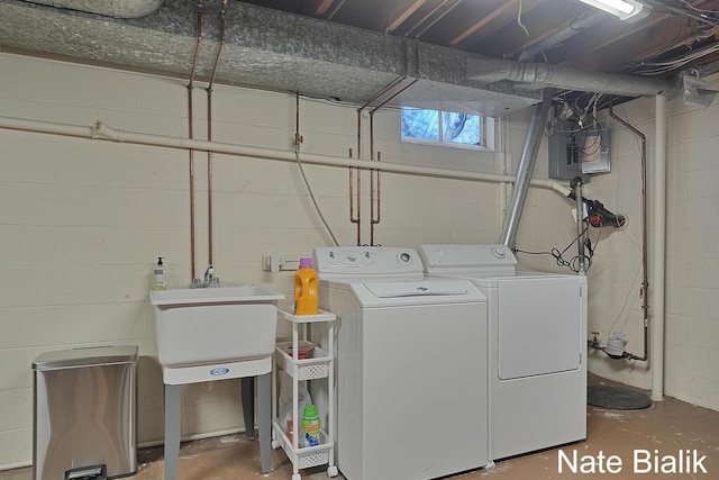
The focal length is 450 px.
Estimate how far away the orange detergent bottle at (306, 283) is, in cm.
227.0
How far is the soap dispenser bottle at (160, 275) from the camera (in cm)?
245.9
